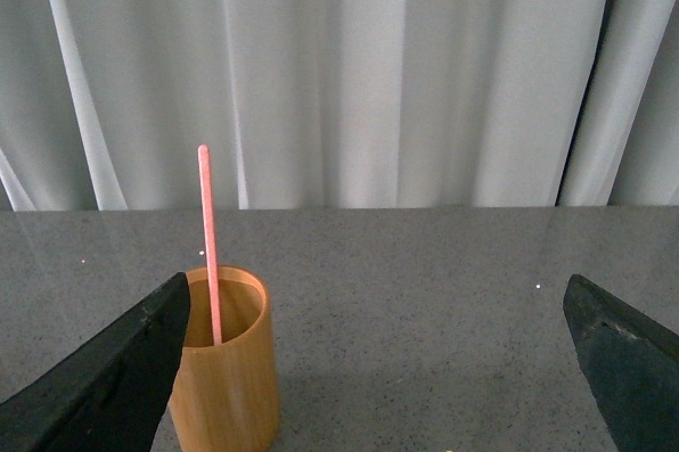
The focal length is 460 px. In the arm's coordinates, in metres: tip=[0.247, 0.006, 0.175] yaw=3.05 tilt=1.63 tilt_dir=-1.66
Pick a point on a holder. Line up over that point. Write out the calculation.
Holder: pixel (226, 360)
Where the gripper would land: below the image
Gap right in the image: about -0.076 m
Gap up in the image: about 0.117 m
Image right, in the arm's axes = (cos(yaw), sin(yaw)) = (cos(3.05), sin(3.05)) = (-0.996, 0.091)
Image up, in the arm's axes = (-sin(yaw), cos(yaw)) = (-0.091, -0.996)
Move = gap right * image right + gap up * image up = -0.076 * (-0.996, 0.091) + 0.117 * (-0.091, -0.996) = (0.065, -0.123) m
Target = tip + move = (0.247, 0.006) + (0.065, -0.123) = (0.312, -0.117) m
Distance to move = sqrt(0.065^2 + (-0.123)^2) = 0.139 m
Lined up to begin with (within 0.02 m)? 0.139 >= 0.02, so no
